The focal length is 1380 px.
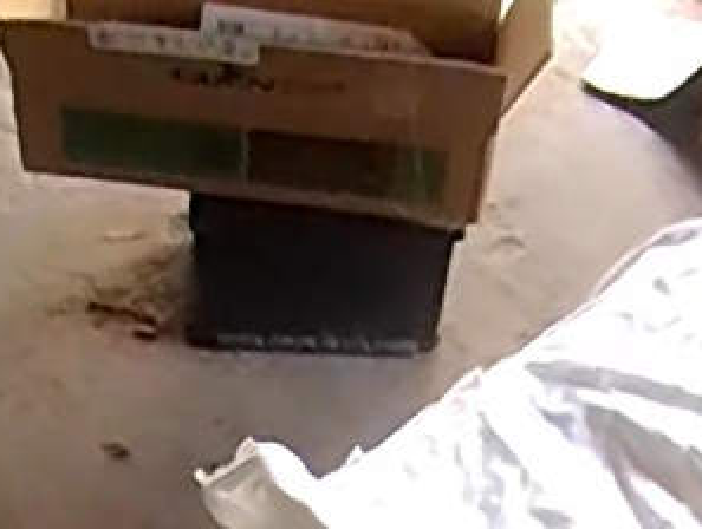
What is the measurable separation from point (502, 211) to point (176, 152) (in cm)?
41.3

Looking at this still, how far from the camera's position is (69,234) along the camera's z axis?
1.34 metres

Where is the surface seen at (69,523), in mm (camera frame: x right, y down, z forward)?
(-227, 209, 1114)

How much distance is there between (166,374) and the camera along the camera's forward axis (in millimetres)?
1237

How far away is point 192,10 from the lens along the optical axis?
46.85 inches

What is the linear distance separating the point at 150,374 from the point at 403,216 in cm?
28.5

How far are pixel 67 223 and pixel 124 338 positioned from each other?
6.02 inches

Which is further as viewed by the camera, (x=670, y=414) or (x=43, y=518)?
(x=43, y=518)

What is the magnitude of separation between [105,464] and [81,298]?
0.20m

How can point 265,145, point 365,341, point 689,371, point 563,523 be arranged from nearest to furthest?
point 563,523
point 689,371
point 265,145
point 365,341

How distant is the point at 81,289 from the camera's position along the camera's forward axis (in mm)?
1309

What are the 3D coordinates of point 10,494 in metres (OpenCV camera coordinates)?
(-0.281, 0.190, 1.133)

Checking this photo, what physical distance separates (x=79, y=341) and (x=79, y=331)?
0.01m

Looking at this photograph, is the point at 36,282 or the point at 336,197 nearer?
the point at 336,197

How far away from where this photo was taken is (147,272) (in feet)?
4.31

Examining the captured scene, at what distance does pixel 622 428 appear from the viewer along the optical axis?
2.139 ft

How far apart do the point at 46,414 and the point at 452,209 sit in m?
0.40

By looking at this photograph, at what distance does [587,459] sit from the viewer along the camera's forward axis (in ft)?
2.12

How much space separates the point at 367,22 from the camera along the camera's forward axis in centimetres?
116.9

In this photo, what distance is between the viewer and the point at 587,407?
0.66 metres

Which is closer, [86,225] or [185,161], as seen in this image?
[185,161]

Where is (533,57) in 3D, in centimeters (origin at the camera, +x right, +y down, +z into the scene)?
(13.2, -15.1, 100.6)

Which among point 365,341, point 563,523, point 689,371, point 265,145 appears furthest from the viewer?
point 365,341
